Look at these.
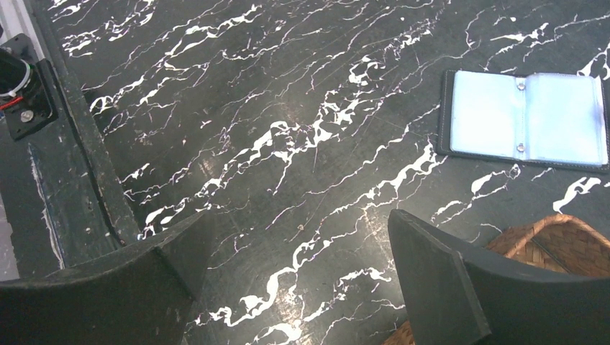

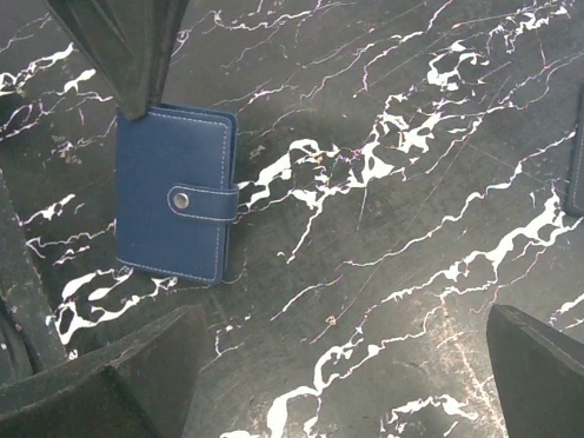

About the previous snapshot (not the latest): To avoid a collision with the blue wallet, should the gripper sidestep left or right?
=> left
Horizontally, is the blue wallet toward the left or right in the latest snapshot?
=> left
